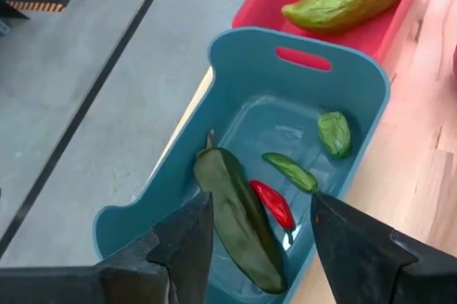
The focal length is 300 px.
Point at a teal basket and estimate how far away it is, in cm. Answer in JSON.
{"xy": [357, 73], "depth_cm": 20.7}
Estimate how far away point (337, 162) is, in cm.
25.0
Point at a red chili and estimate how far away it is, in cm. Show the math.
Location: (272, 205)
Opposite edges: (260, 180), (293, 231)
Apparent span = √((293 - 260)² + (231 - 180)²) = 61 px
True span ≈ 5.0 cm
Depth = focal length · true span / apparent span = 300 · 5.0 / 61 = 24.6 cm
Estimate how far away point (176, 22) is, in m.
1.61
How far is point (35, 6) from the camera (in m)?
2.17
